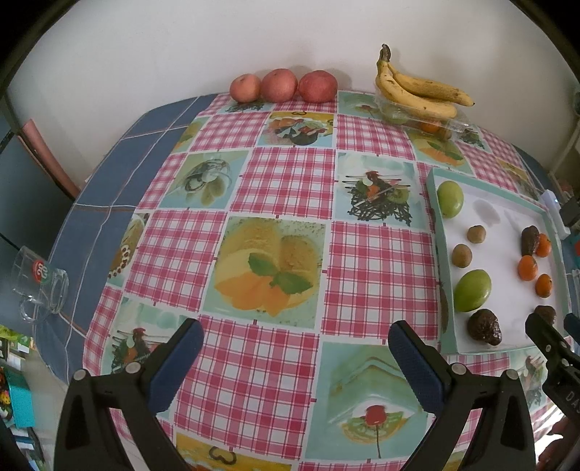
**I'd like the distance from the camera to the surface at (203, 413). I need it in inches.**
about 6.3in

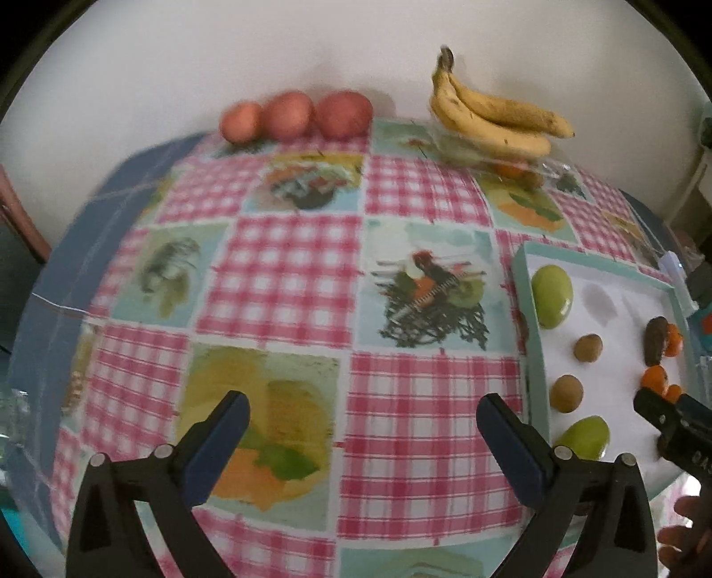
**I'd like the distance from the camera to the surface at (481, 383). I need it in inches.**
about 6.6in

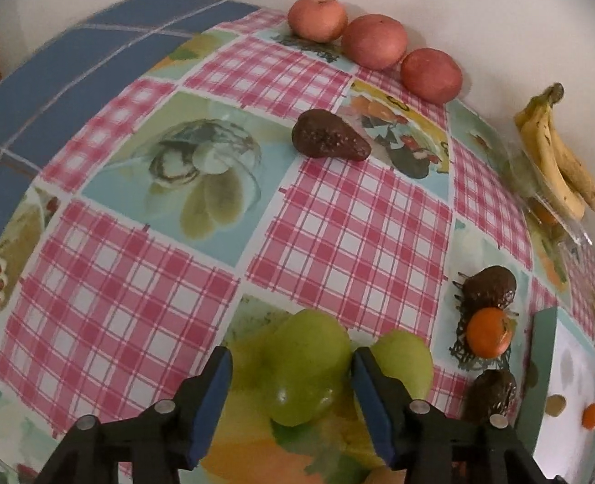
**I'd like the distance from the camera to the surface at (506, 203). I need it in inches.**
about 9.6in

